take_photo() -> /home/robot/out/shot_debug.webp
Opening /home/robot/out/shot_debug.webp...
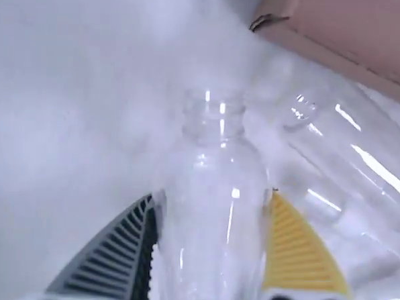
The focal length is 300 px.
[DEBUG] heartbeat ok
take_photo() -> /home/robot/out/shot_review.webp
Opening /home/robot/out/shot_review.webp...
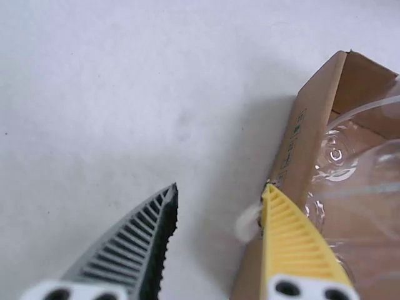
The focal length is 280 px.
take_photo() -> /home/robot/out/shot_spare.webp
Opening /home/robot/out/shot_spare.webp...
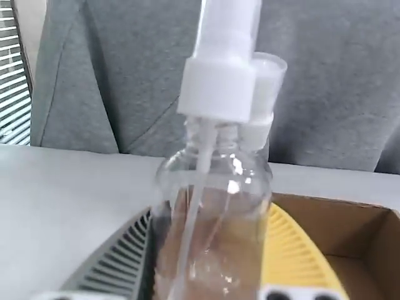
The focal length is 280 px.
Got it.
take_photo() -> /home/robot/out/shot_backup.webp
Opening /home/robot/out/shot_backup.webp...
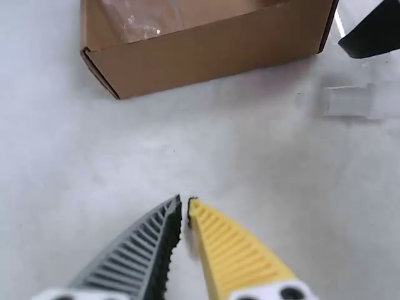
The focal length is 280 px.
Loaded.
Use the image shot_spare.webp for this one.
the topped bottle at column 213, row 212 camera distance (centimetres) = 9
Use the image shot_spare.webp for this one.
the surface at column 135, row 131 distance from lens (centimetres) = 32
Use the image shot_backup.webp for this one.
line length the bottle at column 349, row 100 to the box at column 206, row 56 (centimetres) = 10
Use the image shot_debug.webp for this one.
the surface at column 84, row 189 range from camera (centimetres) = 18
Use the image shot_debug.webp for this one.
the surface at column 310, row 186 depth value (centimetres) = 19
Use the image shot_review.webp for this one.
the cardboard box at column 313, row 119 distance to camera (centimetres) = 16
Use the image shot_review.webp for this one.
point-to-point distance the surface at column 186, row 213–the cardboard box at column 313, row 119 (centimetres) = 9
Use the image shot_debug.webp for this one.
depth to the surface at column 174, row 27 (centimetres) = 17
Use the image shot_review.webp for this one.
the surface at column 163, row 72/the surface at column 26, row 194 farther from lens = surface at column 163, row 72
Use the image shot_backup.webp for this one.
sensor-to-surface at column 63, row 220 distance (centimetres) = 19
